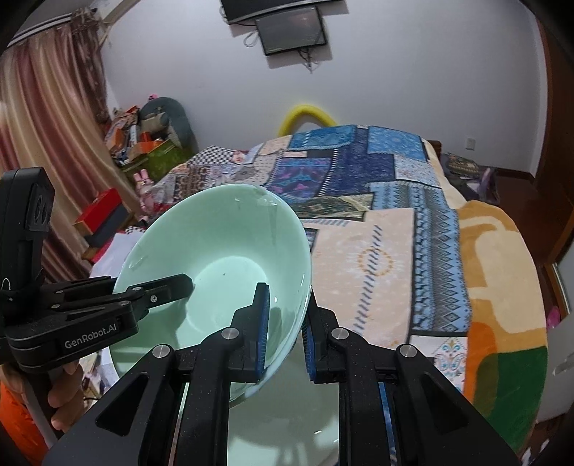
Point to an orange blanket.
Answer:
[497, 268]

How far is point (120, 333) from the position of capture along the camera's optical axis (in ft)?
0.28

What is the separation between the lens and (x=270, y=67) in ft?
3.85

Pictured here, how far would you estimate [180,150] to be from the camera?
1.52 m

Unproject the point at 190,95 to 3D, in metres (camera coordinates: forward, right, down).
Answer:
(1.367, -0.732, -1.065)

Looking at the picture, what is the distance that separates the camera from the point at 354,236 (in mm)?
358

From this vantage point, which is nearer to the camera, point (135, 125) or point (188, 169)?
point (188, 169)

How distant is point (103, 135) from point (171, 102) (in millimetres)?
719

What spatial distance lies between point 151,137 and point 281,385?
182.2 centimetres

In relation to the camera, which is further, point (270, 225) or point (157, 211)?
point (157, 211)

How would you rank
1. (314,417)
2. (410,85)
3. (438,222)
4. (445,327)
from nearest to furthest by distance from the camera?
(314,417)
(445,327)
(438,222)
(410,85)

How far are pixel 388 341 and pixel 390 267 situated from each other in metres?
0.12

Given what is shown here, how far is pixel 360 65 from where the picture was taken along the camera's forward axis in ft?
3.46

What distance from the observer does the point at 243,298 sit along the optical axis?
0.14 m

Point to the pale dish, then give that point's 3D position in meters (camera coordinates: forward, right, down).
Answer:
(287, 413), at (0.185, 0.002, 0.197)

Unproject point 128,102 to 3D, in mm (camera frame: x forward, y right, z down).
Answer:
(1415, -1458, -1231)

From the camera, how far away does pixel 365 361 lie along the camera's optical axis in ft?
0.20

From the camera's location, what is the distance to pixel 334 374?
0.07m

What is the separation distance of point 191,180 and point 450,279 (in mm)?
1040
